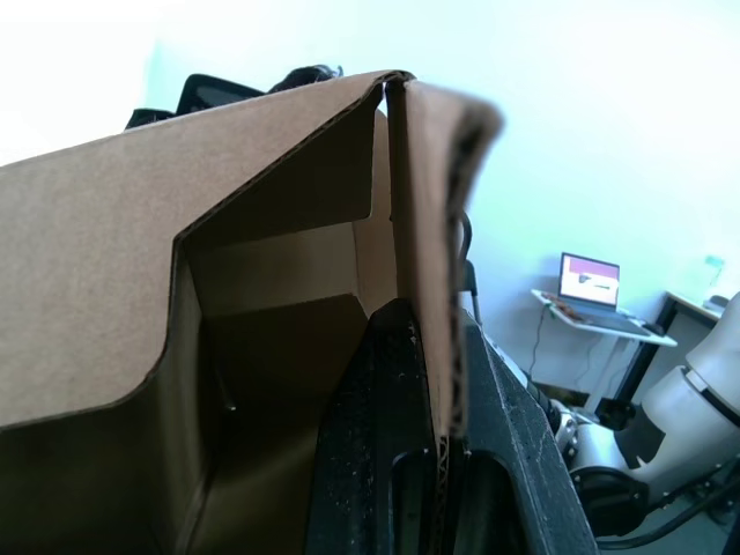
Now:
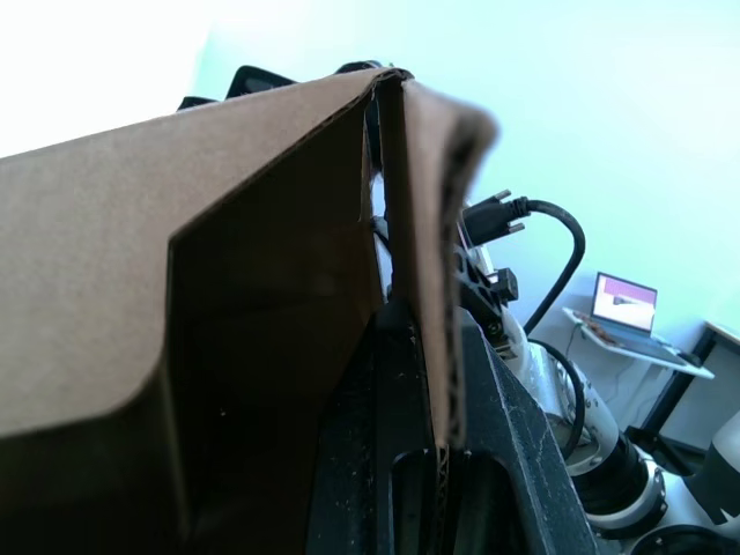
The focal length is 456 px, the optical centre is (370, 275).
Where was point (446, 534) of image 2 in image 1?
on the gripper
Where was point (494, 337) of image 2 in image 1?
hidden
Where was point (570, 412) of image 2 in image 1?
hidden
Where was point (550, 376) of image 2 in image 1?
hidden
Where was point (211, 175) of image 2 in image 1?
on the gripper
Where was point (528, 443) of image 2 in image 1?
on the gripper
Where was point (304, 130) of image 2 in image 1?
on the gripper
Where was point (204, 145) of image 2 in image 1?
on the gripper
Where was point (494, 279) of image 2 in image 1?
hidden
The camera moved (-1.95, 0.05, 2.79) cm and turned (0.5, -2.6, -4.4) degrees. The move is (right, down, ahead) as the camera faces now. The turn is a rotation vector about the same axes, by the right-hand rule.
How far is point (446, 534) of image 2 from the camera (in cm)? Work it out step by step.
Match in image 1: it moves with the camera, so can't triangulate
Depth ≈ 6.2 cm
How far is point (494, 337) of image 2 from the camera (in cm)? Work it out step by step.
Match in image 1: hidden, so can't triangulate
Depth ≈ 23.4 cm
